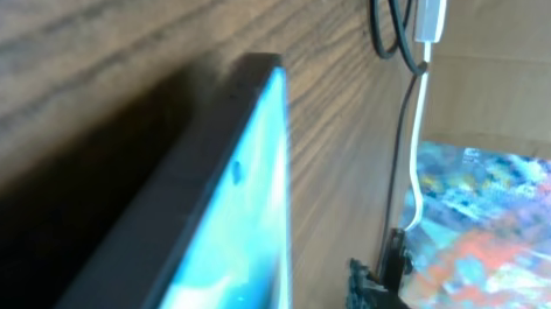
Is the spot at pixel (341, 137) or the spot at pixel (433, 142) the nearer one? The spot at pixel (341, 137).
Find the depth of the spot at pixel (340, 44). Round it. Approximately 0.17m.
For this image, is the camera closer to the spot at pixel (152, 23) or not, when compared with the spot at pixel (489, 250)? Yes.
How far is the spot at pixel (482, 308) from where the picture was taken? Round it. Approximately 1.10m.
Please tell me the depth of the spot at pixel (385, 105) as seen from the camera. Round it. Approximately 0.31m.
